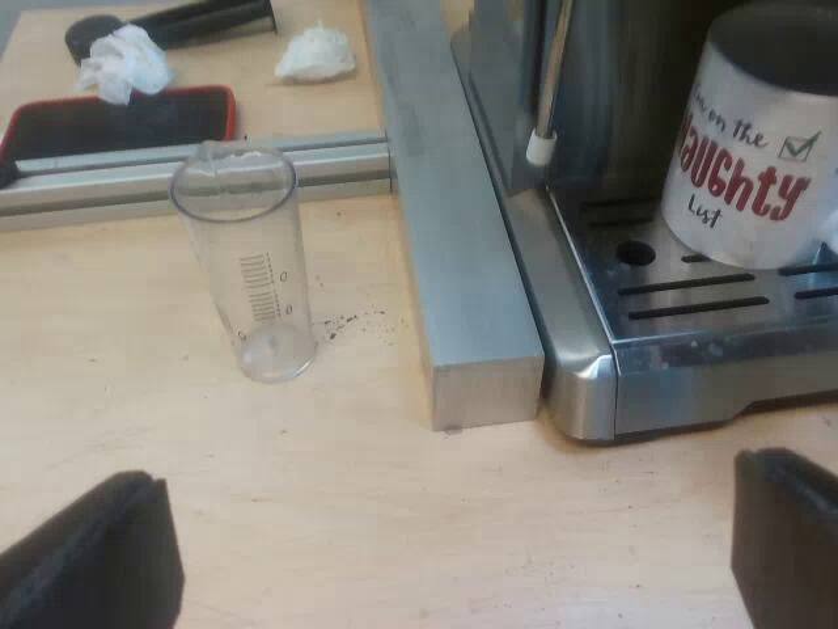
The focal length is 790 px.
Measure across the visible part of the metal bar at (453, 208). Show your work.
Actual size ≈ 5.0 cm
Edge pixels: (403, 217), (496, 201)
Size in the image = √((496 − 403)² + (217 − 201)²) = 94 px
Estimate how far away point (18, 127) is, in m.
0.517
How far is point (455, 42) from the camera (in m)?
0.522
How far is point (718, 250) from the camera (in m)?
0.373
